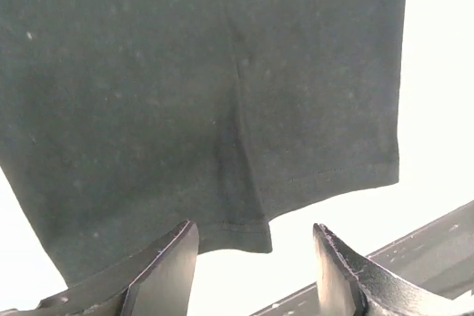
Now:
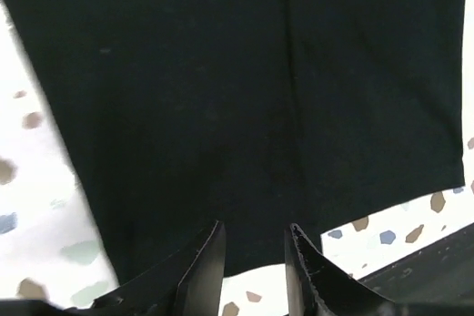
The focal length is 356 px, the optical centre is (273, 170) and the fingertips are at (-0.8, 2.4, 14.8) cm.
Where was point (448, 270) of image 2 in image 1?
[396, 270]
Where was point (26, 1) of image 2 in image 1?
out of view
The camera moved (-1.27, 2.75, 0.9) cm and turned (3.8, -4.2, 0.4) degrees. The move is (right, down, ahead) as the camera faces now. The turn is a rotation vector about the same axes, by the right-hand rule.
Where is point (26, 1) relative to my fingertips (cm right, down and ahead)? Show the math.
Match in image 1: out of view, so can't triangulate
Depth by eye ~ 15.0 cm
Right of the camera ~ -10.6 cm
Down from the camera ~ -7.2 cm
From the fingertips = (right, down, depth) - fingertips = (-10.6, -7.2, 15.0) - (-0.8, 2.4, 14.8) = (-9.8, -9.6, 0.2) cm
If I closed now, would that point be between the fingertips? no
